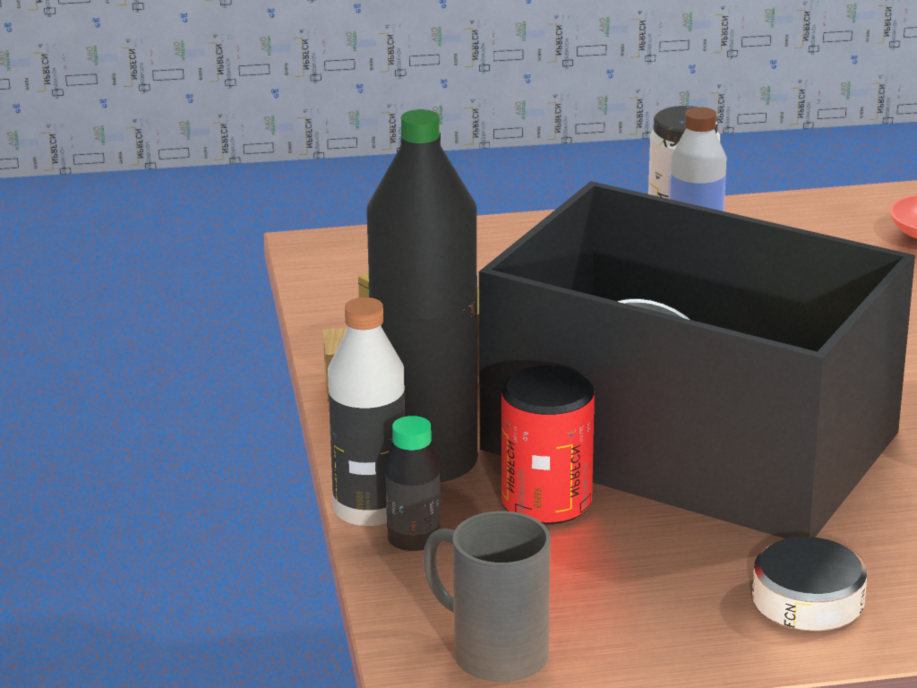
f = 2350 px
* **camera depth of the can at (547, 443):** 185 centimetres
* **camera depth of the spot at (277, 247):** 234 centimetres
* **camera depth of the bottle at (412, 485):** 183 centimetres
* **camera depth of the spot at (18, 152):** 432 centimetres
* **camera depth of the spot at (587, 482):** 189 centimetres
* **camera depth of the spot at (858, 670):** 172 centimetres
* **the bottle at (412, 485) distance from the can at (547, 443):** 11 centimetres
